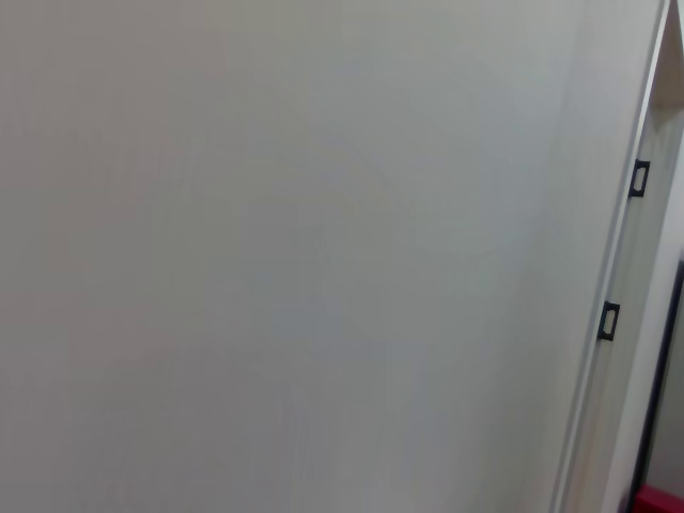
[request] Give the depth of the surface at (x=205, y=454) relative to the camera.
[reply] About 38.8 cm.
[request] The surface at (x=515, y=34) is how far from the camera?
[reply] About 62.4 cm.
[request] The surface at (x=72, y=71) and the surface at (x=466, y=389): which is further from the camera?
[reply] The surface at (x=466, y=389).
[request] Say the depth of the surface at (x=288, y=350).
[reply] About 43.7 cm.
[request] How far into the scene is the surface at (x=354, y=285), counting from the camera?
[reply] About 49.1 cm.
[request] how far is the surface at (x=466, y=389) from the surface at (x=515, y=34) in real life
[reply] About 37.6 cm.
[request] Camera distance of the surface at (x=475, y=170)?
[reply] About 61.9 cm.
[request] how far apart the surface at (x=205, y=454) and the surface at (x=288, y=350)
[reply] About 8.7 cm.
